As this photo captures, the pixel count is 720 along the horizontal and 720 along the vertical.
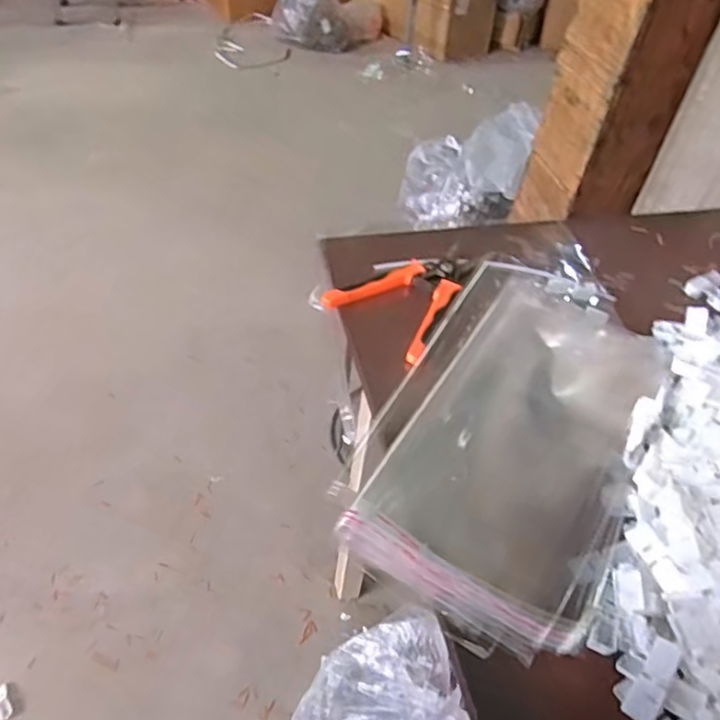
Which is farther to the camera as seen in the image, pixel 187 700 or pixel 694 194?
pixel 694 194

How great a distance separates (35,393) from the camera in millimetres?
1473

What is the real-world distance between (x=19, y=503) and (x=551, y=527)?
3.726ft

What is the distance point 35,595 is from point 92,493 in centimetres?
21.9

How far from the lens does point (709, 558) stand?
1.427 ft

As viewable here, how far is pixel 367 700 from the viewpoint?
943mm

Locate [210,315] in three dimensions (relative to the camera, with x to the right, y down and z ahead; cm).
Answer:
(-43.3, -12.9, 177.2)

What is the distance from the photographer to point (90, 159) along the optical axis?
2125 mm

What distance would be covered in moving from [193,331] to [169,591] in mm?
783

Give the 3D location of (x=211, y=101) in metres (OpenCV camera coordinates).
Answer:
(-0.603, -1.047, 2.486)

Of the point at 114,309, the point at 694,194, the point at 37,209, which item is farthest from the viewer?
the point at 37,209

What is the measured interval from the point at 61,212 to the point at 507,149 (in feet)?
4.57

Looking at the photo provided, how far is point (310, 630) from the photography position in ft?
3.69

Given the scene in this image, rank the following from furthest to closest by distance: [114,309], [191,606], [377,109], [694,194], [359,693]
[377,109]
[114,309]
[694,194]
[191,606]
[359,693]

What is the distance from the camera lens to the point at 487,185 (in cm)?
176.5

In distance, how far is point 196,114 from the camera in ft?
7.89

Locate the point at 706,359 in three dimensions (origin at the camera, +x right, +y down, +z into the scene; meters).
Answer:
(0.342, 0.000, 0.605)

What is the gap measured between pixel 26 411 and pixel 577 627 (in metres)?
1.36

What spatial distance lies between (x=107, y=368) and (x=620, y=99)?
135.0 centimetres

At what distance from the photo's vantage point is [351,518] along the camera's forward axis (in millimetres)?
480

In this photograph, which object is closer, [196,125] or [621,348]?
[621,348]

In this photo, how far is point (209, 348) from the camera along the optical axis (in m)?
1.68

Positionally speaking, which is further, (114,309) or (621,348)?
(114,309)
